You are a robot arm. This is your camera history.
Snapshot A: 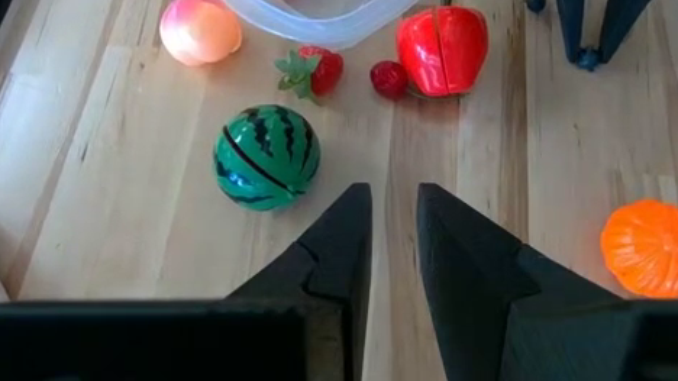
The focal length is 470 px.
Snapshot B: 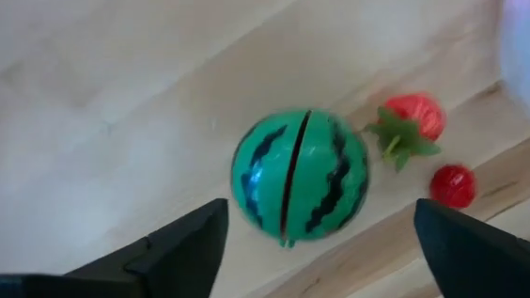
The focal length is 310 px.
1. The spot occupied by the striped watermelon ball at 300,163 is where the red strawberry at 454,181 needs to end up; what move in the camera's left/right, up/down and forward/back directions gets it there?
87 mm left, 11 mm up and 55 mm back.
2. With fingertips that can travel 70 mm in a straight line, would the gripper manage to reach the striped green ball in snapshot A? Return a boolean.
False
